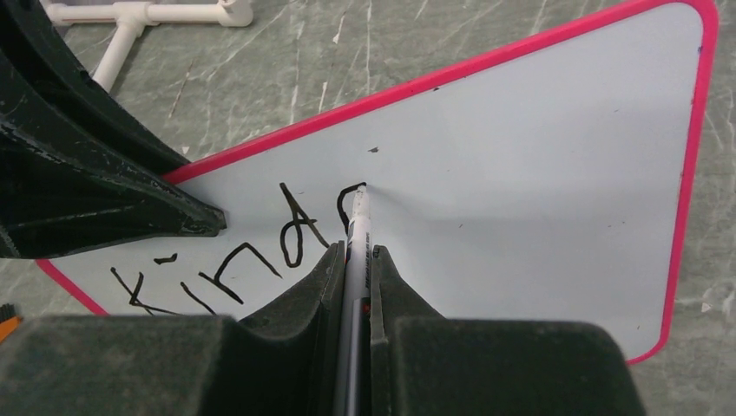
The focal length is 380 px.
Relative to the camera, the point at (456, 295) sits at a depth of 23.7 centimetres.
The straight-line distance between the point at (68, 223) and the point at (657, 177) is 28.7 centimetres.
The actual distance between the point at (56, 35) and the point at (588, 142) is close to 23.2 centimetres.
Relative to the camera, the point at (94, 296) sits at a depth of 21.4 centimetres.
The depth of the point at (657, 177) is 20.0 centimetres.
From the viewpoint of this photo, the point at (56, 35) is 13.9 centimetres away.
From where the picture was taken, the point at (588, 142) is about 18.7 centimetres away.
